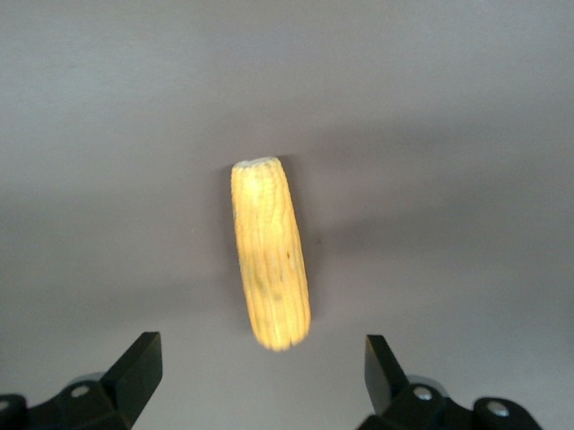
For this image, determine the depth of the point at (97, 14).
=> The camera's distance to the point at (97, 14) comes out to 0.23 m.
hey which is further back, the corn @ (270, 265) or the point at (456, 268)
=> Of the corn @ (270, 265) and the point at (456, 268), the one sitting further away is the point at (456, 268).
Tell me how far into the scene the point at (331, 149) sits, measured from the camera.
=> The estimated depth of the point at (331, 149) from the camera is 0.27 m.
